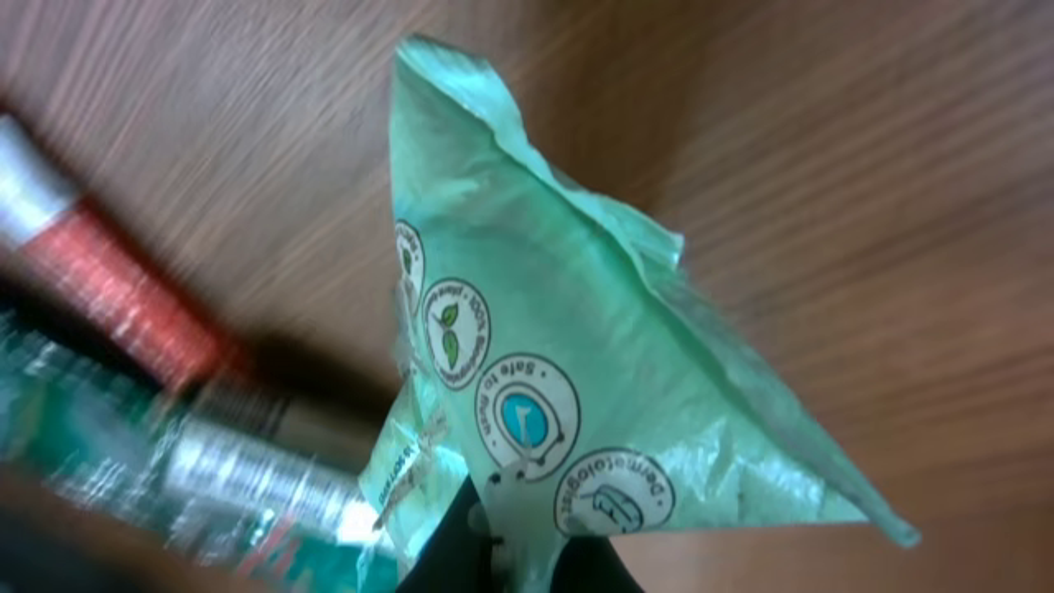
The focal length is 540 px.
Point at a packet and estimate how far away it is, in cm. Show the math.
Location: (616, 404)
Edge pixels: (460, 451), (682, 273)
Span in the image = sqrt((682 - 460)^2 + (451 - 273)^2) = 285 px
True span ≈ 3.9 cm
Depth = focal length * true span / span in the image = 540 * 3.9 / 285 = 7.4 cm
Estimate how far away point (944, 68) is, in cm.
9.0
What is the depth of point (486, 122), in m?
0.079
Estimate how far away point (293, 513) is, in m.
0.174
